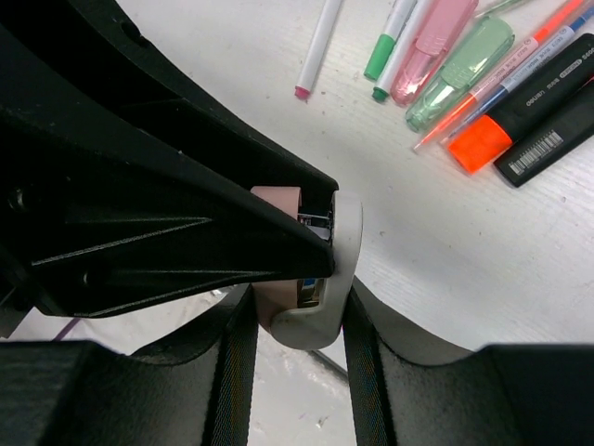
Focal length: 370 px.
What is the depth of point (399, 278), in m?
0.282
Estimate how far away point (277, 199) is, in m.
0.111
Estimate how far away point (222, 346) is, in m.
0.078
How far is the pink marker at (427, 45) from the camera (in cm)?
26.1
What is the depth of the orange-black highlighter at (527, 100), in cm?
24.1
